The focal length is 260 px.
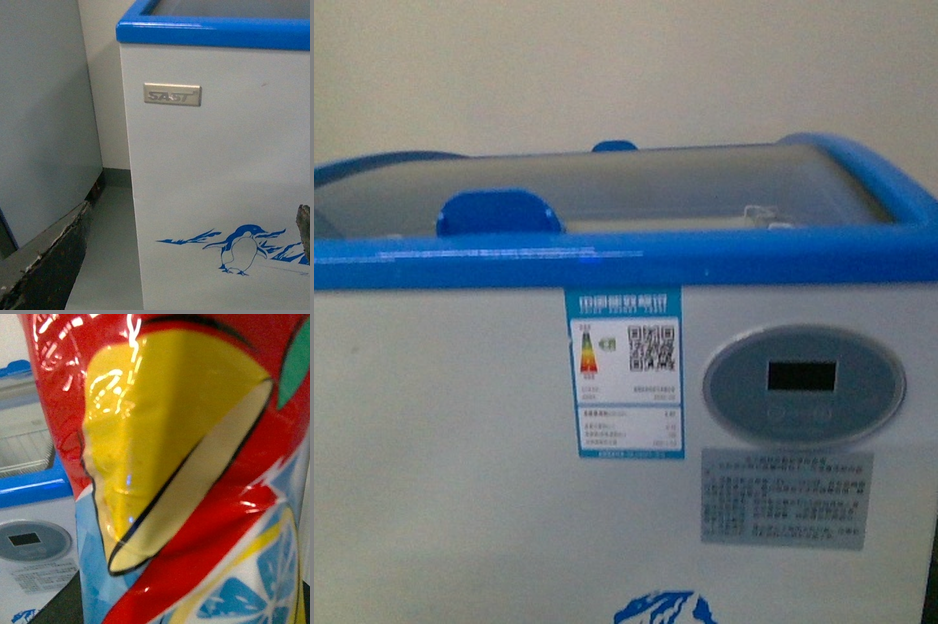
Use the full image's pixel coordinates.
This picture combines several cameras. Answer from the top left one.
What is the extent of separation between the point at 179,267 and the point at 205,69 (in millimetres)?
357

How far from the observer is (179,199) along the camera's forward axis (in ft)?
1.297

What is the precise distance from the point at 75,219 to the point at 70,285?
0.073 feet

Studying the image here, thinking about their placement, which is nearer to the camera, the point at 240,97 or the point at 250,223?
the point at 240,97

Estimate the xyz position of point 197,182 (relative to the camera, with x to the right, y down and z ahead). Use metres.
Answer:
(0.062, 0.040, 0.371)

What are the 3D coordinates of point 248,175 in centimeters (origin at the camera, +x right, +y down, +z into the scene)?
(12.8, 2.8, 34.5)

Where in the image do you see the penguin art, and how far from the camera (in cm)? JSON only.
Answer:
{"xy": [239, 248], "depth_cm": 41.8}

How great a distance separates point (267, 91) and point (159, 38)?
0.438ft

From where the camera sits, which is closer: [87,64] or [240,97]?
[240,97]

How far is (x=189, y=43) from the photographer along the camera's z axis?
0.904 ft

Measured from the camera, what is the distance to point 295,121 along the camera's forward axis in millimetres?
294

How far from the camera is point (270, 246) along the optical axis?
1.313 ft

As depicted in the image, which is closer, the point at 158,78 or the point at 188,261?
the point at 158,78

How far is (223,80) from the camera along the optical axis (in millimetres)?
289

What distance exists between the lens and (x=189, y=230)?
423 millimetres

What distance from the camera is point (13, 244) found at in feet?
2.153

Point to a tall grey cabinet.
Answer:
(22, 115)

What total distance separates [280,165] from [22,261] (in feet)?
1.070

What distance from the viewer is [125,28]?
11.21 inches
